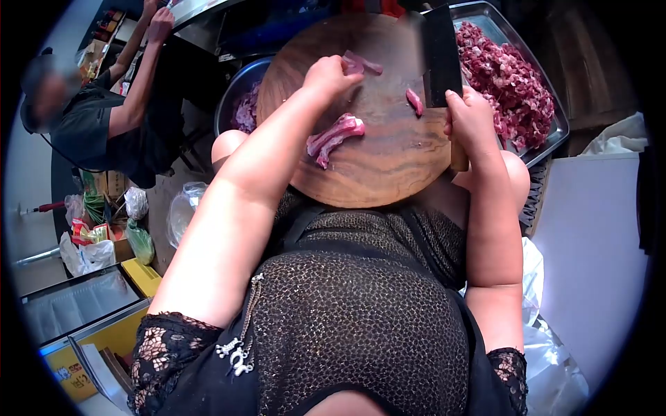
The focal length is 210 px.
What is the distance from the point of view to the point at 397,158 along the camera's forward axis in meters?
0.39

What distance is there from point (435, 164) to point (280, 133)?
285 millimetres

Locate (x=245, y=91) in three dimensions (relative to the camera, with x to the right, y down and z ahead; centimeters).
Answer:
(-38.1, -49.4, 81.6)

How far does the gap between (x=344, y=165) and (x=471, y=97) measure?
0.870 feet

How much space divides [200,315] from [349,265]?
155 mm

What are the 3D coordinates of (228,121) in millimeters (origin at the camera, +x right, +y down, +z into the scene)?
(-447, -348, 814)

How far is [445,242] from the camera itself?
312 millimetres

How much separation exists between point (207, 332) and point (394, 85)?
1.577 feet

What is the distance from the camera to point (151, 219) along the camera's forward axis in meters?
1.15

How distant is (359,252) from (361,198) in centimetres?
14.0

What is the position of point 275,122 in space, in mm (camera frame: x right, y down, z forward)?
(-74, -108, 272)

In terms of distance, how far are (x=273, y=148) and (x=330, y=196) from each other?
0.20 m

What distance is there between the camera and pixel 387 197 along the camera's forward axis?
1.297 feet

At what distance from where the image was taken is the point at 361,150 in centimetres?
40.3

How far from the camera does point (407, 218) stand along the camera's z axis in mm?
386

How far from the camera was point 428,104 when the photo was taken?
321 mm

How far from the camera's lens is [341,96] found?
0.40 m

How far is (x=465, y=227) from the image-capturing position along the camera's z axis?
0.29 metres
